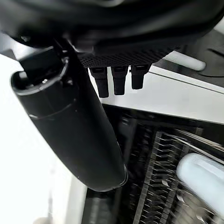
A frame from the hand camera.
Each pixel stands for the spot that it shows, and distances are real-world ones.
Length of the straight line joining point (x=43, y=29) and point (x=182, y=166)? Just about 39.9 centimeters.
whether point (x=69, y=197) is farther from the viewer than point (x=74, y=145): yes
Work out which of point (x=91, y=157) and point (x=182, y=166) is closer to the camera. Point (x=91, y=157), by the look of it.
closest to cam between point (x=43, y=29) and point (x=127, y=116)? That would be point (x=43, y=29).
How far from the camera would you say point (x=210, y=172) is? 29.1 centimeters.
